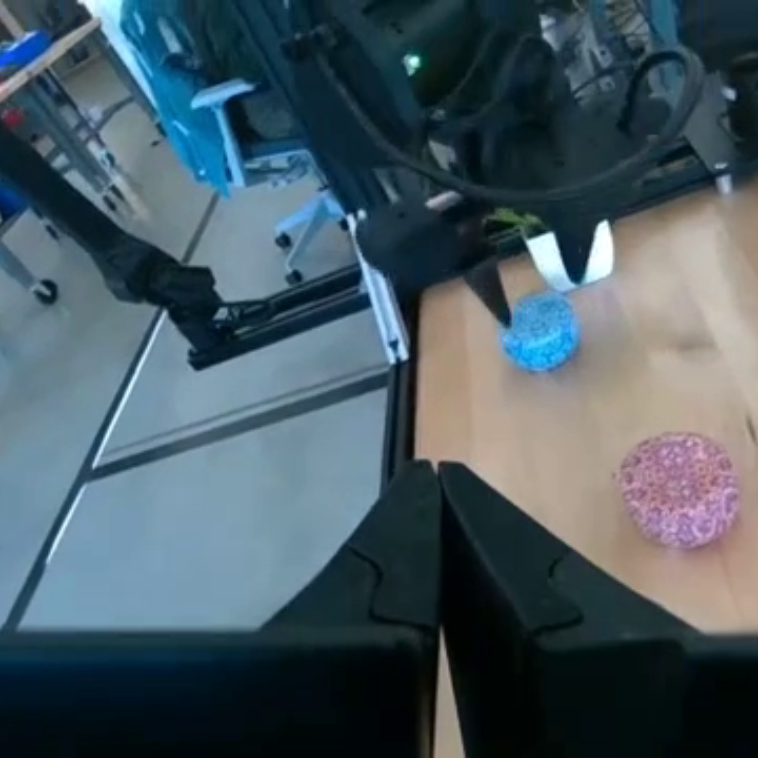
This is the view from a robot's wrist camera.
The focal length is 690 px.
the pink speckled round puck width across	2.3 inches
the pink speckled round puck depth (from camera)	15.1 inches
